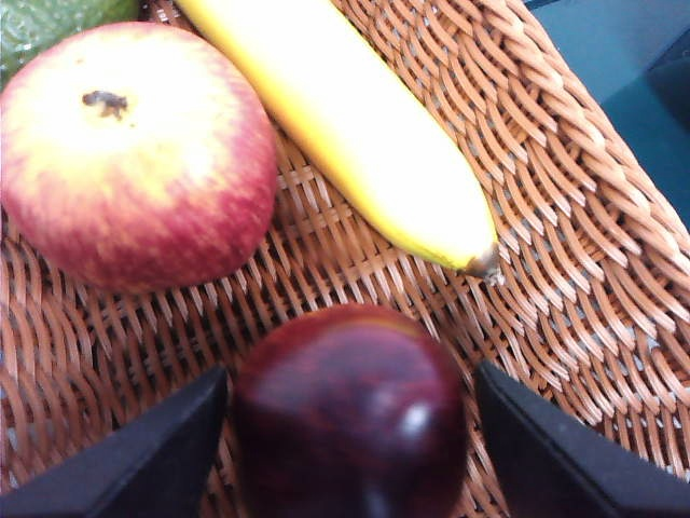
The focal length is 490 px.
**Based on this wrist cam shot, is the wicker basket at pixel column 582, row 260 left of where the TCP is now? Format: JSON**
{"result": false}

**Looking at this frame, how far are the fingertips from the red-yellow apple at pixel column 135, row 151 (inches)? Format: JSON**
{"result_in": 2.9}

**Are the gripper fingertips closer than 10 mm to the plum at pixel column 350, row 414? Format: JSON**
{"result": false}

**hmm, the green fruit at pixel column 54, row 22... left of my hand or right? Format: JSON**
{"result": "left"}

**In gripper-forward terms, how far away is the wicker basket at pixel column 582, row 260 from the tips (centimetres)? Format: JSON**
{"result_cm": 2.7}

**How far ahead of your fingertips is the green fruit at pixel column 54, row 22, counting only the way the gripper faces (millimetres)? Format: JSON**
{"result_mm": 51}

